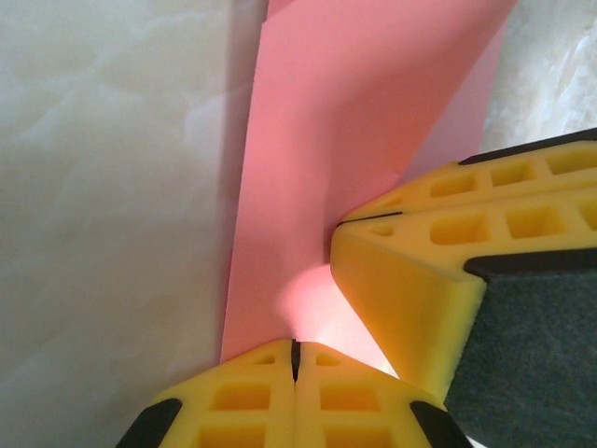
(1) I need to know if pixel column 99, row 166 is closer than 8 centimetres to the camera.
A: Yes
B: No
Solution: A
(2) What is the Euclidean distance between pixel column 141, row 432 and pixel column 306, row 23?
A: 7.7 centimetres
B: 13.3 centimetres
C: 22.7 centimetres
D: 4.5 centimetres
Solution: A
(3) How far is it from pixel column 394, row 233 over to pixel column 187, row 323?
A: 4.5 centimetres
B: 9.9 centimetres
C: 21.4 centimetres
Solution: A
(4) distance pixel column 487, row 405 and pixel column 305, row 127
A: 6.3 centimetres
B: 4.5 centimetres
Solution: A
